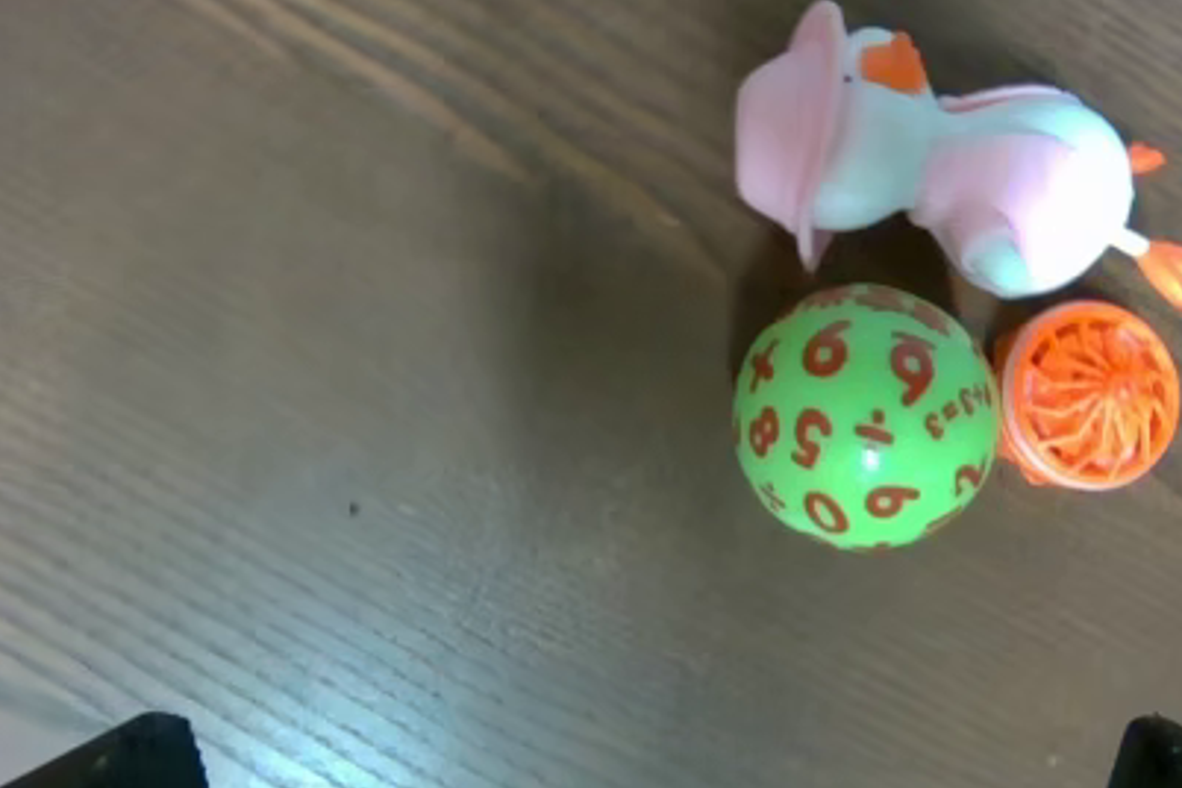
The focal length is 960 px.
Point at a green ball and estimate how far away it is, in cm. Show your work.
Location: (862, 380)
Edges: (736, 417), (998, 417)
Apparent size = 998 − 736 = 262 px
Real size ≈ 6.1 cm
Depth = focal length × real size ÷ apparent size = 960 × 6.1 ÷ 262 = 22.4 cm
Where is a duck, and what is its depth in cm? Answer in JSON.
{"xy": [1001, 163], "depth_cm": 23.8}
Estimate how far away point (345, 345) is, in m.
0.263
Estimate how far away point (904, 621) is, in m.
0.277
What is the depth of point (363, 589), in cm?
26.0
